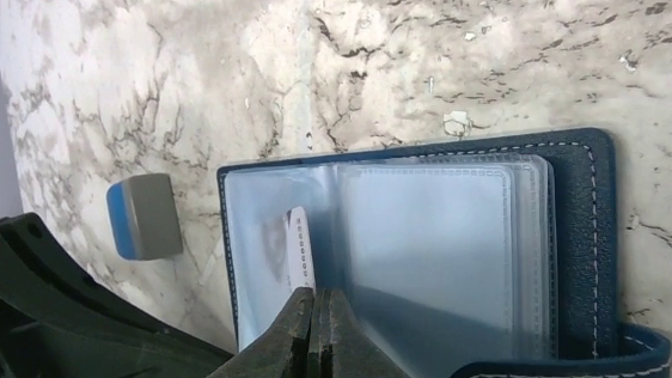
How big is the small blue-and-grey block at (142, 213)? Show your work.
Physical span ≈ 4.2 cm
Opposite edges: (135, 176), (152, 260)
Apparent span = √((152 - 135)² + (260 - 176)²) = 86 px
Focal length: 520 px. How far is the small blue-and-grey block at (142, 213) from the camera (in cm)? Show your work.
Depth = focal length × physical span / apparent span = 520 × 4.2 / 86 = 25.4 cm
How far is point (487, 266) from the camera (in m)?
0.124
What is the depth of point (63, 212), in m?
0.441
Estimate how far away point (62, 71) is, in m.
0.372
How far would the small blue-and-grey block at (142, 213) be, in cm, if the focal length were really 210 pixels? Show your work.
Depth = focal length × physical span / apparent span = 210 × 4.2 / 86 = 10.3 cm
